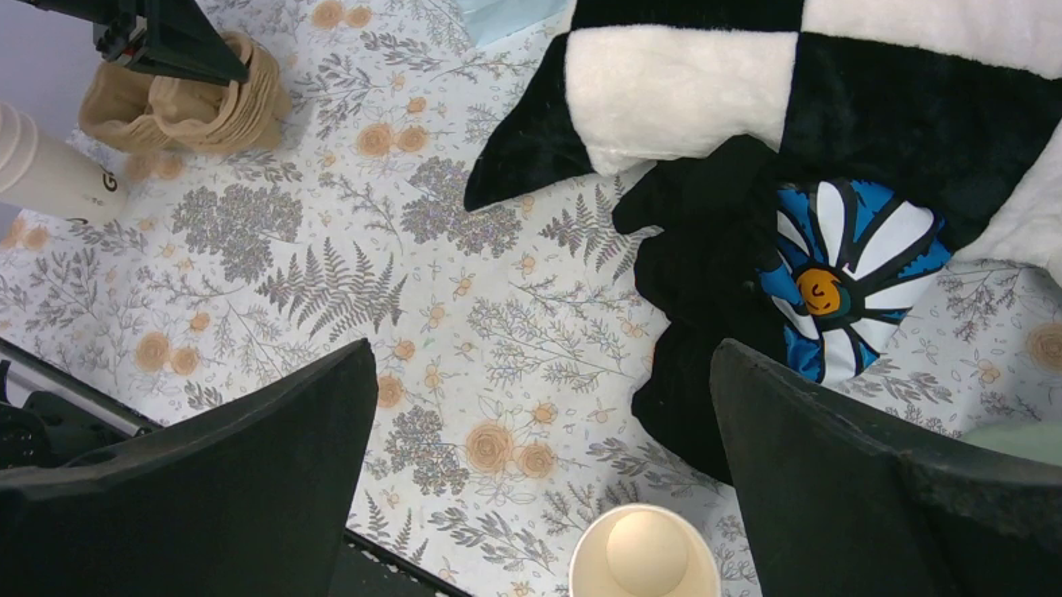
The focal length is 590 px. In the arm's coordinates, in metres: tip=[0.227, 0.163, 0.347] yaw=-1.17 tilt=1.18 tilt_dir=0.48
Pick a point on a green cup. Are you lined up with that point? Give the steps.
Green cup: at (1061, 441)
Going straight down, the gripper lands at: (628, 426)
Gap right in the picture: about 0.241 m
Gap up in the picture: about -0.018 m
Picture right, in the arm's axes = (cos(yaw), sin(yaw)) = (cos(-1.17), sin(-1.17)) = (0.390, -0.921)
Picture up, in the arm's axes = (-sin(yaw), cos(yaw)) = (0.921, 0.390)
Move = gap right * picture right + gap up * picture up = 0.241 * (0.390, -0.921) + (-0.018) * (0.921, 0.390) = (0.077, -0.229) m
New position = tip + move = (0.227, 0.163) + (0.077, -0.229) = (0.304, -0.066) m
Distance to move = sqrt(0.077^2 + (-0.229)^2) = 0.242 m
Lined up (within 0.02 m)? 0.242 >= 0.02, so no
